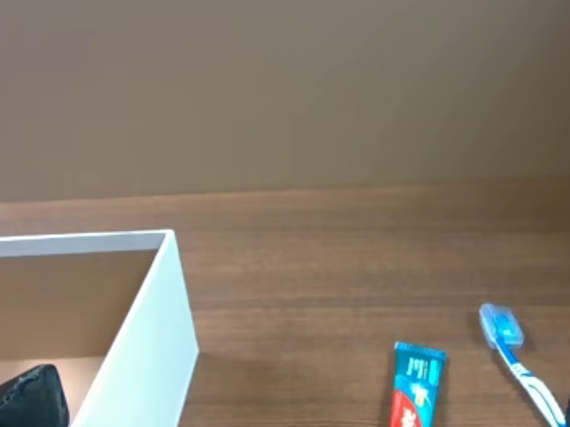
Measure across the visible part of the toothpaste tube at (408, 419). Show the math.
Physical size ≈ 2.3 cm
Edge pixels: (390, 417), (430, 422)
Apparent size = sqrt((430 - 390)^2 + (422 - 417)^2) = 40 px
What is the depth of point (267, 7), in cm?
53.8
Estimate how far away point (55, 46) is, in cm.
55.0
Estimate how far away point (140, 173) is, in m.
0.62
